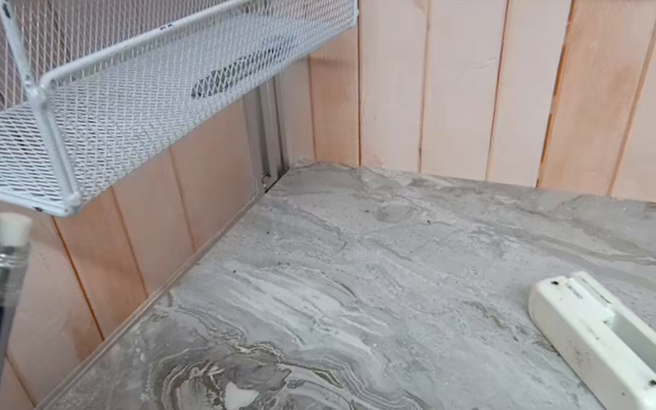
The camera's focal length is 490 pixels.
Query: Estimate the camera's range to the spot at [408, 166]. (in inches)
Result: Maybe 19.8 inches.
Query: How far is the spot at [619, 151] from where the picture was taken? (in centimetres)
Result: About 43.1 centimetres.
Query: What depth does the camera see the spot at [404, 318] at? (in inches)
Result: 12.9 inches or so.
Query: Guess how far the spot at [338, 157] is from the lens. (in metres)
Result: 0.527 metres from the camera.
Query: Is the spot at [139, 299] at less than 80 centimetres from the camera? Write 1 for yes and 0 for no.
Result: 1
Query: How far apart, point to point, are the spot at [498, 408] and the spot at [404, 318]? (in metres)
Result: The distance is about 0.087 metres.
